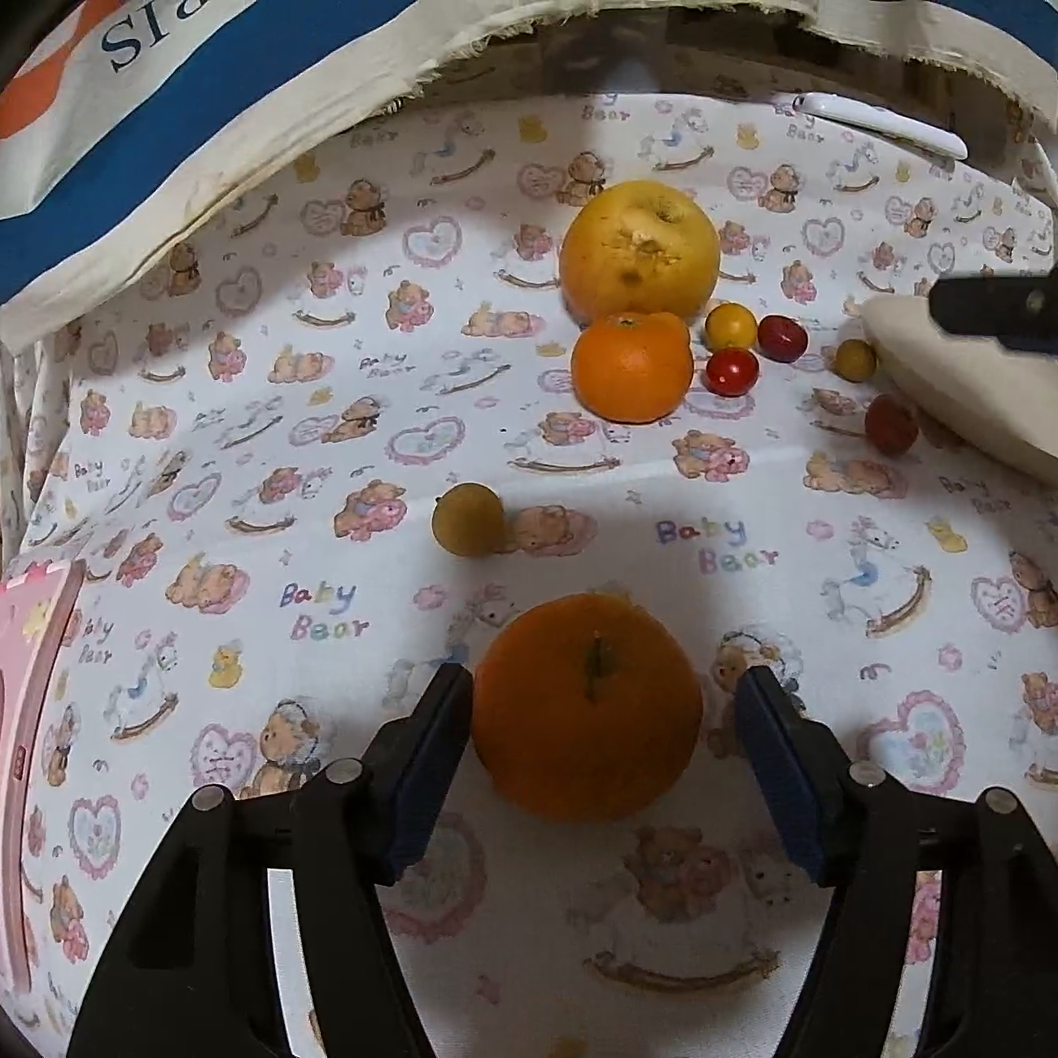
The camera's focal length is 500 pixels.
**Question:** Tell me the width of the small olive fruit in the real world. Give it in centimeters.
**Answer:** I'd estimate 2.3 cm.

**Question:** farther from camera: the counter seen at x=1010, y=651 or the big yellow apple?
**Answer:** The big yellow apple is the more distant one.

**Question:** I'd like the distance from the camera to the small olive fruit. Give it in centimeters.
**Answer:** Its depth is about 14.8 cm.

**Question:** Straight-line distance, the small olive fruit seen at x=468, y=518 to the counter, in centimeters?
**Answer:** Around 18.7 cm.

